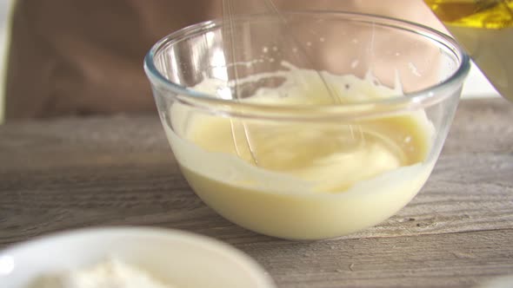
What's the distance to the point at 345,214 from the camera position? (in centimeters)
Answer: 53.9 centimeters.
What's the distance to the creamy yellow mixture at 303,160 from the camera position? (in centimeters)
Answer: 56.9 centimeters.
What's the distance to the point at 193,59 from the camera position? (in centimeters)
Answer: 65.5 centimeters.
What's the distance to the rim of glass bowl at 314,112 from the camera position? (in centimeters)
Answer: 50.1 centimeters.
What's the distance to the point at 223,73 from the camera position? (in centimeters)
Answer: 68.2 centimeters.
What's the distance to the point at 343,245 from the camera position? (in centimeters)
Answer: 57.7 centimeters.
